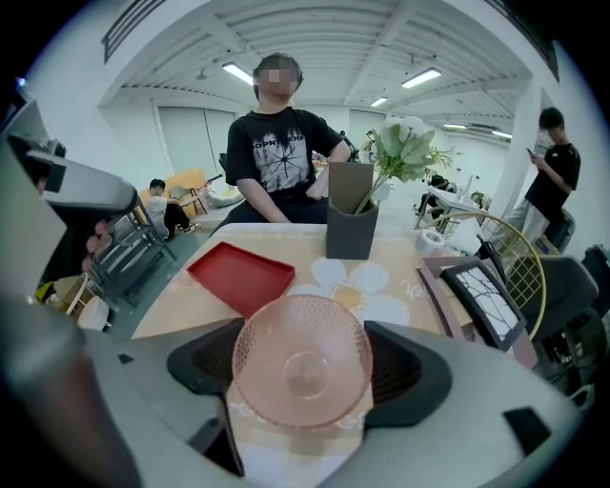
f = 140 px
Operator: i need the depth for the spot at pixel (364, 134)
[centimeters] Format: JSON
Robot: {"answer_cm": 372.1}
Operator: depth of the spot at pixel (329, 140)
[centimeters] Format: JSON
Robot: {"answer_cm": 59.1}
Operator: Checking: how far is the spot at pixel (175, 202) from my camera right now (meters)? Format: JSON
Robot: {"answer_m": 1.604}
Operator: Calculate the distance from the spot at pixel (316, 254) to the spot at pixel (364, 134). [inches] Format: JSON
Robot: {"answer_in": 211.9}
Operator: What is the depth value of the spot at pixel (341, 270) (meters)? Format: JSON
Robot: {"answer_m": 0.244}
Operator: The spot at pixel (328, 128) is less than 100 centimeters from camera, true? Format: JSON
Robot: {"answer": true}
